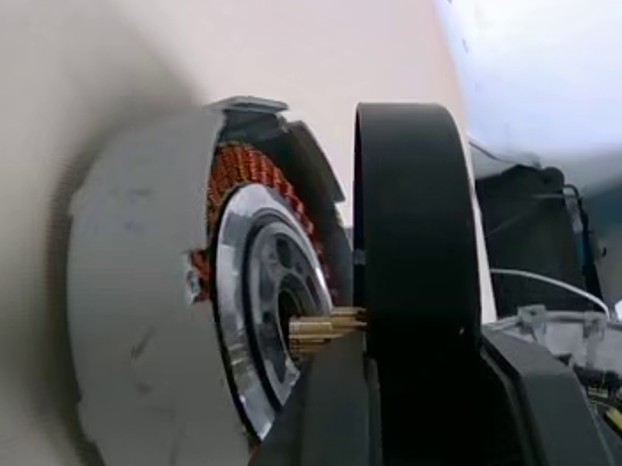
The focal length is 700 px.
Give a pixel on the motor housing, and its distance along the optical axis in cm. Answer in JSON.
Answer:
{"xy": [176, 348], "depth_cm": 12.6}

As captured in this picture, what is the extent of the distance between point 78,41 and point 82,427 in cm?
9.1

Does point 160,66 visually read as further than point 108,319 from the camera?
Yes

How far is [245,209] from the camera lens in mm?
162

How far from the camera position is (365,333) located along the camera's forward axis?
8.7 centimetres

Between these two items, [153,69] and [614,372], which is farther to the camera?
[153,69]

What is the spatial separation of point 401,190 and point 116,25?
12.1cm

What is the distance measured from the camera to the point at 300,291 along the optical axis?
0.578 ft

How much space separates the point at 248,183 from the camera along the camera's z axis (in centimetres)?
17.2

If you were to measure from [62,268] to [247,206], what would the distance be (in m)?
0.04

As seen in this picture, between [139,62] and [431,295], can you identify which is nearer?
[431,295]

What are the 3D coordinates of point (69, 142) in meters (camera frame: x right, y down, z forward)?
(-0.052, -0.019, 0.156)

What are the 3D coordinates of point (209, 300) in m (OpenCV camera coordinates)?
(-0.018, 0.012, 0.124)

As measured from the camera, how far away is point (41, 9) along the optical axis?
16.1cm

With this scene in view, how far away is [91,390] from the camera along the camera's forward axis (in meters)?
0.13

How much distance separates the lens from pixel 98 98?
6.77 inches

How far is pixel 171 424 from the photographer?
5.04 inches

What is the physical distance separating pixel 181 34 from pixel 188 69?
0.037 feet
